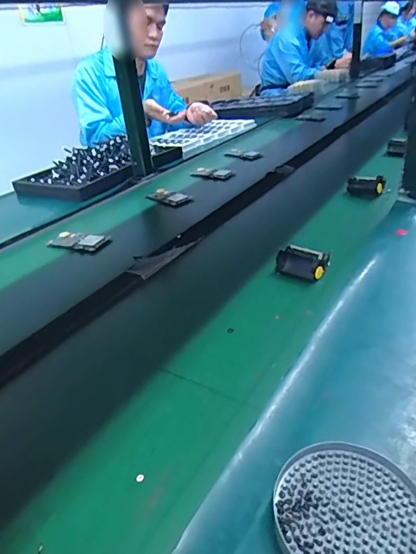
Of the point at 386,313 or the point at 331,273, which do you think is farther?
the point at 331,273

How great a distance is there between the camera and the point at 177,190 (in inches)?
44.67

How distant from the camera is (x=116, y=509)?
353 millimetres

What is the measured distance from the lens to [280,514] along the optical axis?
1.041 feet

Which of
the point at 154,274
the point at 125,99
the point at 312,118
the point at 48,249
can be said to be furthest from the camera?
the point at 312,118

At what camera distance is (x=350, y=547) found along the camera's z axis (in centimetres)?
29.6

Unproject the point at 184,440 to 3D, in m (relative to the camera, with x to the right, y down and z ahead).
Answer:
(-0.023, 0.159, 0.399)

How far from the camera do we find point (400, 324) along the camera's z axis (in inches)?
20.23

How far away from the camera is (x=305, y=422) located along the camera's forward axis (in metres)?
0.398

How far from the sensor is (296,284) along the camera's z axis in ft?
2.034

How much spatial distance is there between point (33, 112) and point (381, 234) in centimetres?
219.3

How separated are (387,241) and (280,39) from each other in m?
2.295

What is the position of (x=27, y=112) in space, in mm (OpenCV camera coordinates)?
(-1012, -920, 2294)

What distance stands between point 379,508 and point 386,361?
0.177 m

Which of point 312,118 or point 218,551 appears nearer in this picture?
point 218,551

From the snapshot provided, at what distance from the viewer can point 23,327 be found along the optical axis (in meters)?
0.658

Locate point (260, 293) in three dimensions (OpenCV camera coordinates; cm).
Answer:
(7.9, 2.5, 62.2)

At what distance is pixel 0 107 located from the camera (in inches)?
88.70

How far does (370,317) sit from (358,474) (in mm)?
230

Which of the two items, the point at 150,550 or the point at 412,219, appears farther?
the point at 412,219

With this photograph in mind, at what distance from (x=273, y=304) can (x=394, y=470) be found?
28.2 centimetres

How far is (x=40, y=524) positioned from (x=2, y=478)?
0.220 ft

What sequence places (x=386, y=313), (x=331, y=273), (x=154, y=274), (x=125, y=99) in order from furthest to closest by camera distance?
(x=125, y=99)
(x=154, y=274)
(x=331, y=273)
(x=386, y=313)
